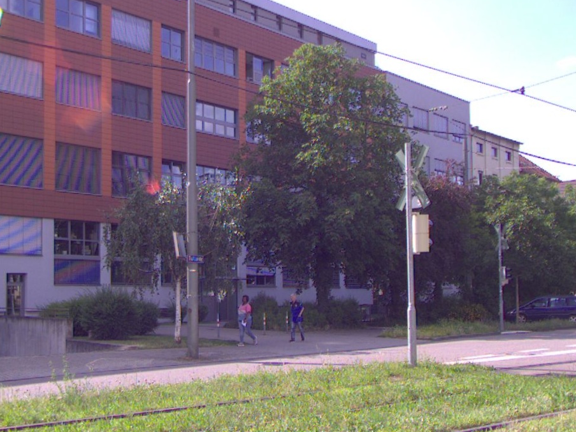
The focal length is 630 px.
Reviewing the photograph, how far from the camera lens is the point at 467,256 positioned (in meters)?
35.1

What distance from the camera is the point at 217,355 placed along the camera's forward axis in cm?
1631

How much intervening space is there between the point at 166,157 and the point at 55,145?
777cm

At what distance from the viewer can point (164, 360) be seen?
1493 cm

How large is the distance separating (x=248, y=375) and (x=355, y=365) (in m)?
2.34

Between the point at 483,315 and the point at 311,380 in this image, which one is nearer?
the point at 311,380

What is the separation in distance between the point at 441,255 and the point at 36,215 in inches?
874

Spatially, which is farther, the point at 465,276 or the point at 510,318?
the point at 465,276

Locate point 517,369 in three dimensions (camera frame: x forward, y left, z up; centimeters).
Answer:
(1132, -400, -261)

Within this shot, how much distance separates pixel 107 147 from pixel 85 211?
403 cm

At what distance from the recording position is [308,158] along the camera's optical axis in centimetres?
2820

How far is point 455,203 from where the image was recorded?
3914 centimetres

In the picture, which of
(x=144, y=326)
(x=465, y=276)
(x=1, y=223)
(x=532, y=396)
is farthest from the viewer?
(x=465, y=276)

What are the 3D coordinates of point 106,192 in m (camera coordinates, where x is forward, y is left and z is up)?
(36.66, 10.84, 1.38)

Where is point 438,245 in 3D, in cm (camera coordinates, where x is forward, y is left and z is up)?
(3503, -802, -159)

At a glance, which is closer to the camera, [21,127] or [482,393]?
[482,393]

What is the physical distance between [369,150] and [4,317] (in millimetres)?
21520

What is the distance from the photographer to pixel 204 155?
42.4m

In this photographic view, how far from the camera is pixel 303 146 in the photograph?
28.7m

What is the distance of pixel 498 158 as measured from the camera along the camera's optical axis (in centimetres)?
7227

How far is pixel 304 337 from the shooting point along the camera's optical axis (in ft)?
73.0

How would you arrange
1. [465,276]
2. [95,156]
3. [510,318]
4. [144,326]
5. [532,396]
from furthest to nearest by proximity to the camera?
[465,276]
[95,156]
[510,318]
[144,326]
[532,396]

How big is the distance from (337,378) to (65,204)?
91.1ft
